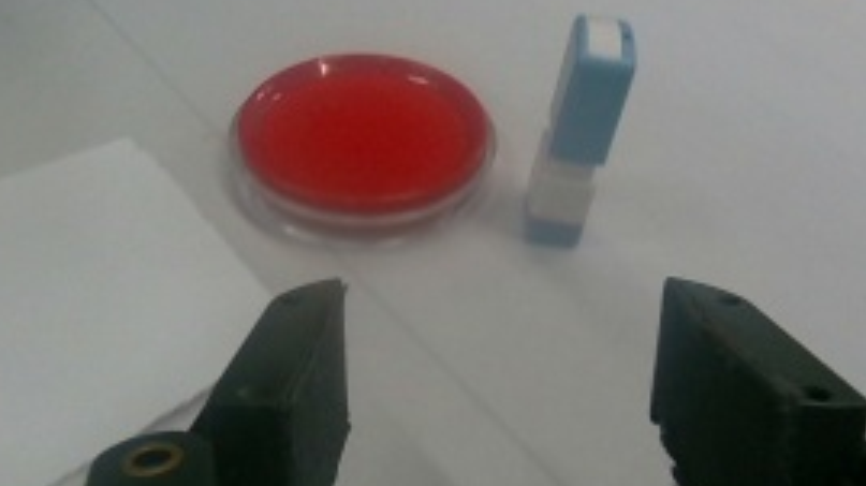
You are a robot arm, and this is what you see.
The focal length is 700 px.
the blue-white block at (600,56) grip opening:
1.6 centimeters
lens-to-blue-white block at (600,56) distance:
16.1 centimeters
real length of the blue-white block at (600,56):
3.5 centimeters
